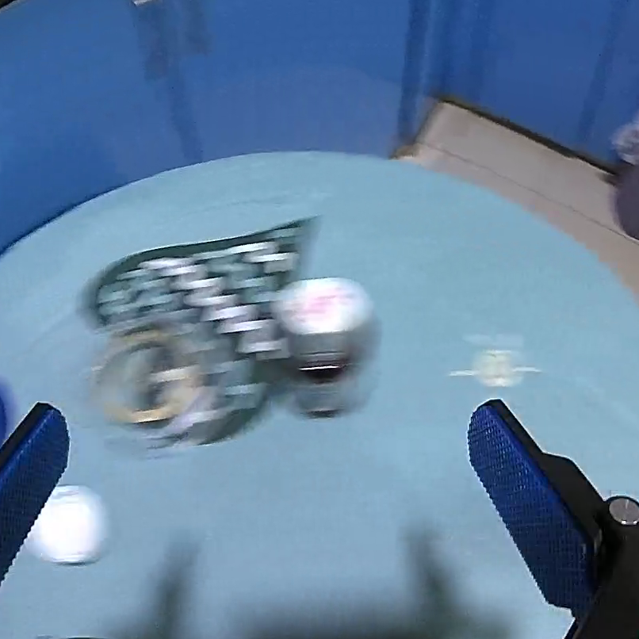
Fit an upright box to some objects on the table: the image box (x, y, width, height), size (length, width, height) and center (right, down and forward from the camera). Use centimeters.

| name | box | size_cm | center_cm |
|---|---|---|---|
| silver metal can | [274, 278, 103, 137] | [4.3, 3.9, 7.0] | [0.4, 1.9, 23.3] |

